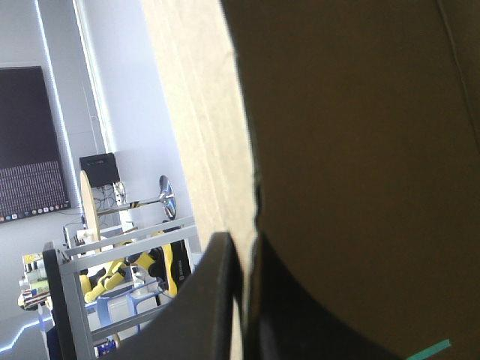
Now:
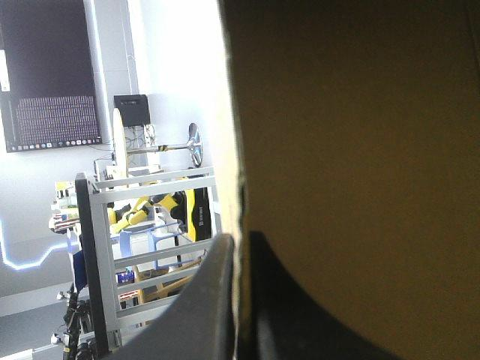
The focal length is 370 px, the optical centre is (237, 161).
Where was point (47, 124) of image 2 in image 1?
[11, 195]
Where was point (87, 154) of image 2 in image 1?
[55, 220]
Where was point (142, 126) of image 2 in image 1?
[111, 184]
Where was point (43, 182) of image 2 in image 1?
[10, 256]
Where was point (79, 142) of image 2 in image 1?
[46, 209]
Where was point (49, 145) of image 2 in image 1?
[14, 216]
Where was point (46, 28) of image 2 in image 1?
[5, 99]
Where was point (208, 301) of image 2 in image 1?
on the gripper
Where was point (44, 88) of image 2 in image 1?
[6, 158]
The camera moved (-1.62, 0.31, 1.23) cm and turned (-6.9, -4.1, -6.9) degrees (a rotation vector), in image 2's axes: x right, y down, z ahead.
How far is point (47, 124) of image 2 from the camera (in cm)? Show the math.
Match in image 1: (11, 195)
Lens distortion: small
Corrected for the turn = (11, 195) rotated by (6.9, 4.1, 6.9) degrees = (46, 125)
Shift in x = 46 − 47 = -1 px, too small to triangulate
Depth ≈ 433.1 cm
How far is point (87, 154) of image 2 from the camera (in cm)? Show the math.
Match in image 1: (55, 220)
Lens distortion: small
Corrected for the turn = (55, 220) rotated by (6.9, 4.1, 6.9) degrees = (85, 154)
Shift in x = 85 − 87 = -2 px, too small to triangulate
Depth ≈ 449.9 cm
